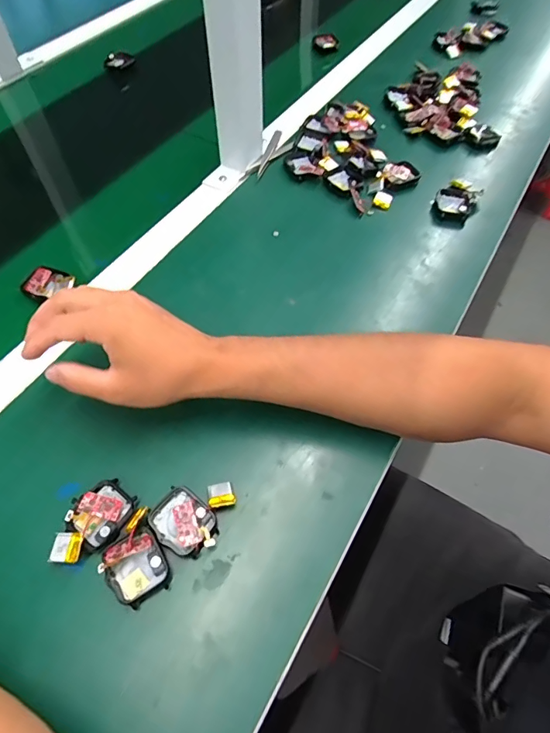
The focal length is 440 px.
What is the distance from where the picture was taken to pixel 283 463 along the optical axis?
35.2 cm

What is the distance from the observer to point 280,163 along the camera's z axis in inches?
21.06

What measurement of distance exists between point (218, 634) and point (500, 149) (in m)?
0.627

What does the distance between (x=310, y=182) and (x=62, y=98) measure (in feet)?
1.547

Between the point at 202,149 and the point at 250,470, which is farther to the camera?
the point at 202,149

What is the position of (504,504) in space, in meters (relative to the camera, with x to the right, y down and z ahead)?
(0.288, 0.173, 0.551)

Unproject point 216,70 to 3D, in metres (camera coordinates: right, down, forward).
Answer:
(-0.060, -0.304, 0.451)

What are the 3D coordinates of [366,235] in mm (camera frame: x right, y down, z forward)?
(100, -144, 483)

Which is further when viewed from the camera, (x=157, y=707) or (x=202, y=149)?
(x=202, y=149)

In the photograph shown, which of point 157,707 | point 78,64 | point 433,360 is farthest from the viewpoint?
point 78,64

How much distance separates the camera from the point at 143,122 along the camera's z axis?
0.853 m

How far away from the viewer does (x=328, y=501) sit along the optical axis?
0.336m

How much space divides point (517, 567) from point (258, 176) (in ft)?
1.754

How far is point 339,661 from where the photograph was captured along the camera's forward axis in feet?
1.765

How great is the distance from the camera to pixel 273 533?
12.73 inches

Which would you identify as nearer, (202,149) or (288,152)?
(288,152)

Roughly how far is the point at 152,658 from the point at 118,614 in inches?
1.37

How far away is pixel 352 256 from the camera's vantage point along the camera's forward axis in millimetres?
466

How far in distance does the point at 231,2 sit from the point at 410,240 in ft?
0.922

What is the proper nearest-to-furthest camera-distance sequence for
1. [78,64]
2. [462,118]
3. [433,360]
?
1. [433,360]
2. [462,118]
3. [78,64]

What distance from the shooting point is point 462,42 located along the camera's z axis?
676mm

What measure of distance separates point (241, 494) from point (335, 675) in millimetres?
349

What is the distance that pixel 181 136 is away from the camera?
61.6 cm
